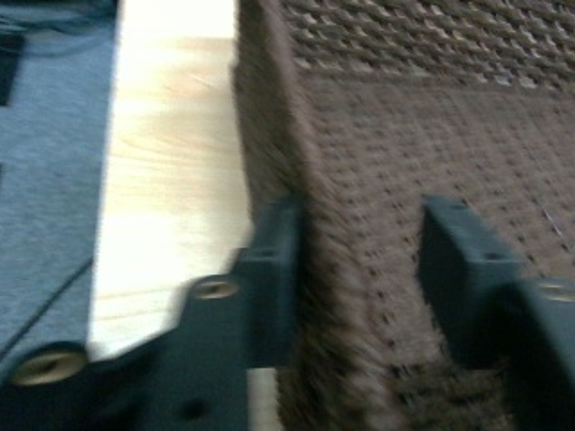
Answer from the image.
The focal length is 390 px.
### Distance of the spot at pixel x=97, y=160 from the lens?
Approx. 39.7 in

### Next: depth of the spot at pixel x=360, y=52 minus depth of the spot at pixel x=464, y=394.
Approx. 4.4 in

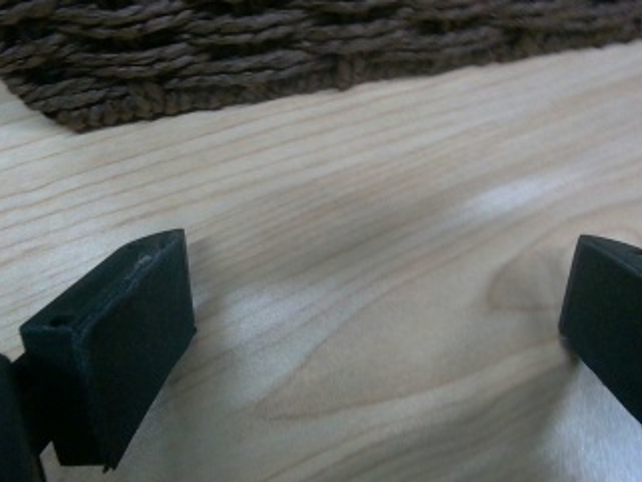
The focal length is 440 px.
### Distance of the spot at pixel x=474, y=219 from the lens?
Approx. 4.2 in

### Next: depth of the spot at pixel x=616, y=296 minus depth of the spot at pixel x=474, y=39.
Approx. -2.0 in

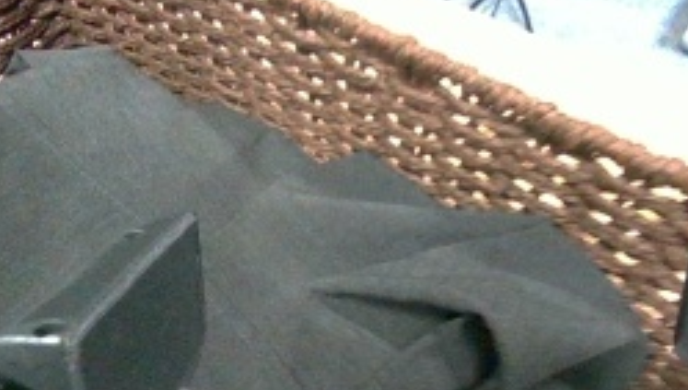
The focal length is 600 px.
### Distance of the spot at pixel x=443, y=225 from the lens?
Approx. 7.8 in

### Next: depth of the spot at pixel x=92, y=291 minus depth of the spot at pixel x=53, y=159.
Approx. -6.0 in

